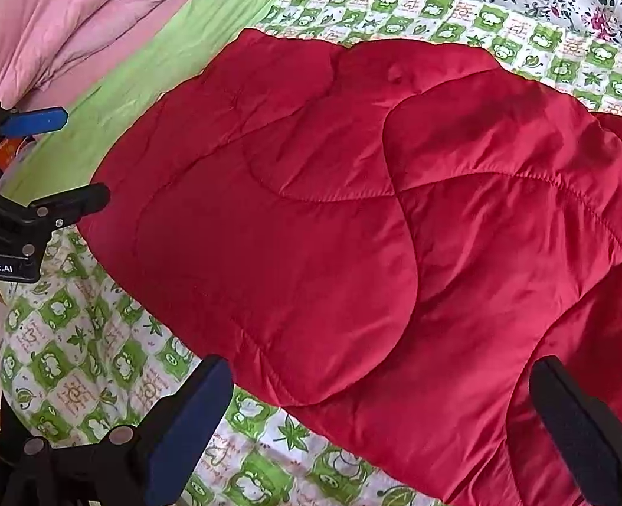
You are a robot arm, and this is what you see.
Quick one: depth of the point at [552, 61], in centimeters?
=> 33.8 cm.
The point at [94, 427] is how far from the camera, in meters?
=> Its depth is about 0.273 m.
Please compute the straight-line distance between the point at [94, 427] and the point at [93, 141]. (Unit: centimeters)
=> 46.2 cm
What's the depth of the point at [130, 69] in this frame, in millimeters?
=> Maybe 638 mm.
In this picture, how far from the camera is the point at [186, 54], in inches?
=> Estimated at 24.1 in.
